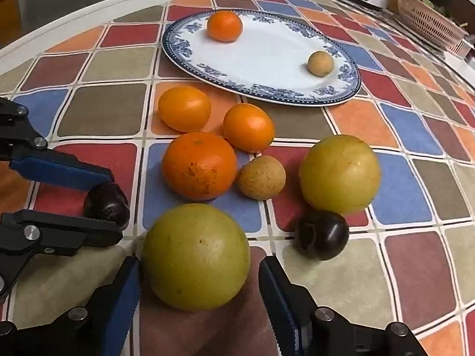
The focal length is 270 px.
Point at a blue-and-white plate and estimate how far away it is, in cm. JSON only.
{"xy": [263, 65], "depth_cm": 24.8}
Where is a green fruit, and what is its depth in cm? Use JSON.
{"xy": [195, 256], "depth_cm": 9.7}
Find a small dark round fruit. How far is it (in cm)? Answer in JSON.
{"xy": [321, 236], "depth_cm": 12.5}
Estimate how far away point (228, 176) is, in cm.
14.2
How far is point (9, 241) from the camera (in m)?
0.09
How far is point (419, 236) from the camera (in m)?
0.15
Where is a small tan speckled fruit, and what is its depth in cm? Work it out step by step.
Position in the image: (263, 178)
Endpoints: (241, 192), (281, 165)
Size in pixels = √((281 - 241)² + (192 - 165)²) = 48 px
Physical size ≈ 2.8 cm
Depth = focal length × physical size / size in pixels = 270 × 2.8 / 48 = 15.8 cm
